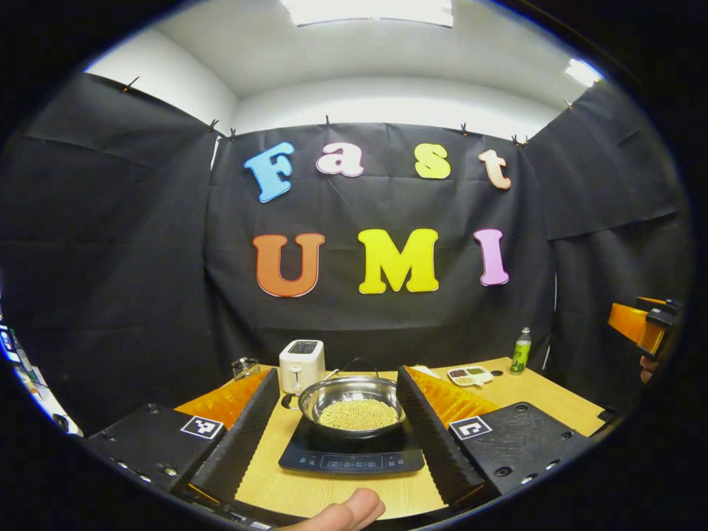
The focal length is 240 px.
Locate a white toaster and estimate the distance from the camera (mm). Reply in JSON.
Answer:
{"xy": [302, 365], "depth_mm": 607}

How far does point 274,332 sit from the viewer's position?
899 millimetres

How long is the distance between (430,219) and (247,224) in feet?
2.631

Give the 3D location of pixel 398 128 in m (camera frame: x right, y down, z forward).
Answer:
(0.234, -0.786, 0.993)

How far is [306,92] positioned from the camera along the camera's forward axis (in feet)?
4.855

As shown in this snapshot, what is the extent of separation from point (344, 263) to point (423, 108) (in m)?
1.325

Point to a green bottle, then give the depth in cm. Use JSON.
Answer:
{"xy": [521, 349], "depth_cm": 58.4}

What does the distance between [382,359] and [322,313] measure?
0.329 m

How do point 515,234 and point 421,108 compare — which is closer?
point 515,234

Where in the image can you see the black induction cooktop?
(352, 455)

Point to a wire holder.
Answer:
(245,366)

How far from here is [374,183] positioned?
970 millimetres

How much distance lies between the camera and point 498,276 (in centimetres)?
89.6

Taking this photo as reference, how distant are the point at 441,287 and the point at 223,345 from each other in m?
0.999

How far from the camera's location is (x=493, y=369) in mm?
682

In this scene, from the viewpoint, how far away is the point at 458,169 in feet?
3.177

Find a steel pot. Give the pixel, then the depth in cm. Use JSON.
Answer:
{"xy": [352, 402], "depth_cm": 50.4}

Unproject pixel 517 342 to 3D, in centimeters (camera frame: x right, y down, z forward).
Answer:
(55.4, 28.9, 61.4)

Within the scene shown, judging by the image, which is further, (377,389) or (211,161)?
(211,161)

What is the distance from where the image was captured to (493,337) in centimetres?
87.1

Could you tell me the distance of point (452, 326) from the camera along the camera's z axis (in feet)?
2.960

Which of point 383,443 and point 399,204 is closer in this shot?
point 383,443
